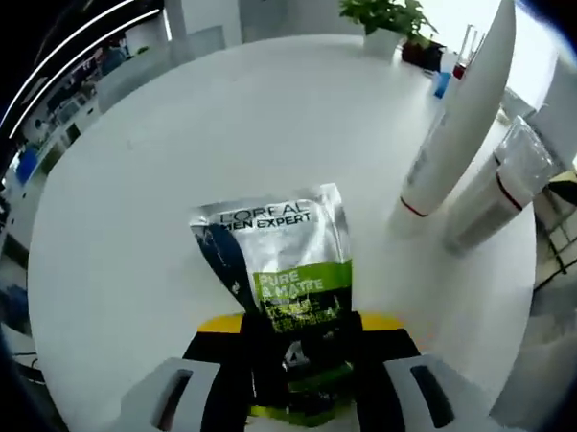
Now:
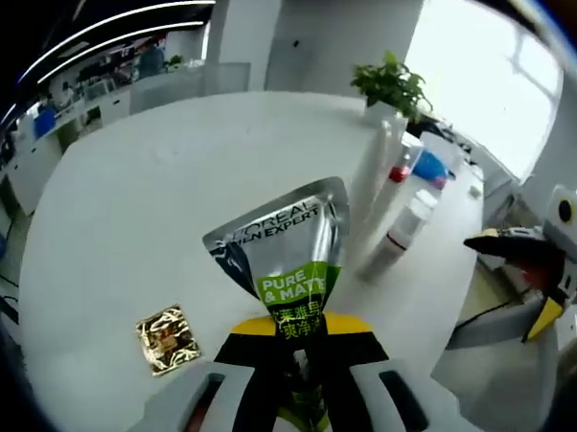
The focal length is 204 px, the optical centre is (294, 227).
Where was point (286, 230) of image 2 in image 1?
moved
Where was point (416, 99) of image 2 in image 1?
[418, 23]
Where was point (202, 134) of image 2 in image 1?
[178, 102]
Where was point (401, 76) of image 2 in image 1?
[395, 1]
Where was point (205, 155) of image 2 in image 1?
[184, 123]
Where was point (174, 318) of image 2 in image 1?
hidden
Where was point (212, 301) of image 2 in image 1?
hidden
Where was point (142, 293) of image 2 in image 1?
[141, 339]
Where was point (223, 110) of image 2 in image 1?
[200, 72]
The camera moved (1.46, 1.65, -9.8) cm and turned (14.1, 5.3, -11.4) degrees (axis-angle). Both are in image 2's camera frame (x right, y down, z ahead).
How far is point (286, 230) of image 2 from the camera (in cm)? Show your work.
Match in image 1: it moved, so can't triangulate
Depth by eye ≈ 9.0 cm
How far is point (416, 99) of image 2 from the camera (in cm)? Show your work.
Match in image 1: (418, 23)
Lens distortion: too large to triangulate
Depth by eye ≈ 64.6 cm
